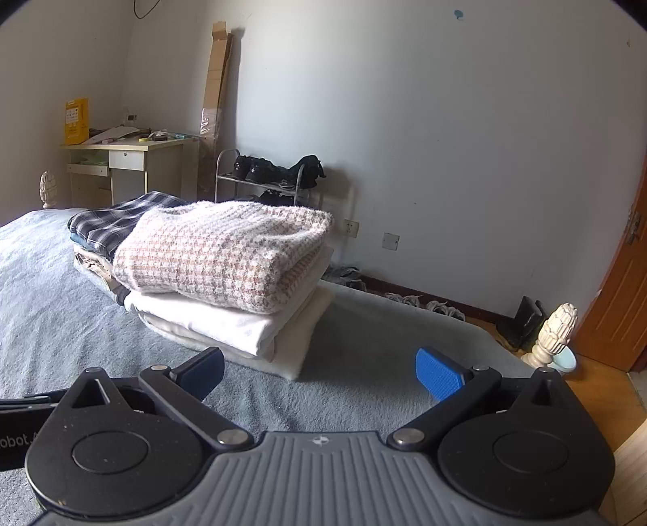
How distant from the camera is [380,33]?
3.588 feet

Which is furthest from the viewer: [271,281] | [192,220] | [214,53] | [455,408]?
[214,53]

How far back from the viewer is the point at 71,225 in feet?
1.52

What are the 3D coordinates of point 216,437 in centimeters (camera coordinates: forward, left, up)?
(5.7, 2.3, -3.5)

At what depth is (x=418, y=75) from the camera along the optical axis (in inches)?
45.53

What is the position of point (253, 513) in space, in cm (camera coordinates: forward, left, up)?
(3.7, 1.1, -3.8)

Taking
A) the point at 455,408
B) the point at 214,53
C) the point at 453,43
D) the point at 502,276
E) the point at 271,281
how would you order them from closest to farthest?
the point at 455,408
the point at 271,281
the point at 453,43
the point at 214,53
the point at 502,276

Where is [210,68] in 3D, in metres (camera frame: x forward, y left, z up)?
(1.272, 0.590, 1.118)

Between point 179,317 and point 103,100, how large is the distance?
193.7 centimetres

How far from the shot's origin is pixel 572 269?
53.20 inches

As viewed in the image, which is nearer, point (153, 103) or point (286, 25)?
point (286, 25)

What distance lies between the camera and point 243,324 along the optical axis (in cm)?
33.7

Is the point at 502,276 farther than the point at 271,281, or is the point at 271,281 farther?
the point at 502,276

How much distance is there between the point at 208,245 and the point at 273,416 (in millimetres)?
229

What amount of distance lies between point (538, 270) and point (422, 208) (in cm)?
80.5

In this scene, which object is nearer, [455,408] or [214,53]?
[455,408]

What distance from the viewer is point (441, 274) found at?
157.4 centimetres

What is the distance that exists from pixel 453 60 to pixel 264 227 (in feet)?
4.52

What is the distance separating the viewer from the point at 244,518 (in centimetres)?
3.5

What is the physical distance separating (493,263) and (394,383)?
1.35 meters

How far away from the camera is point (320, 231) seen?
0.46 m

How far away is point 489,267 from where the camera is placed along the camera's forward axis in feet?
4.88

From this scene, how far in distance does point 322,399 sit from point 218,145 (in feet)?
4.96
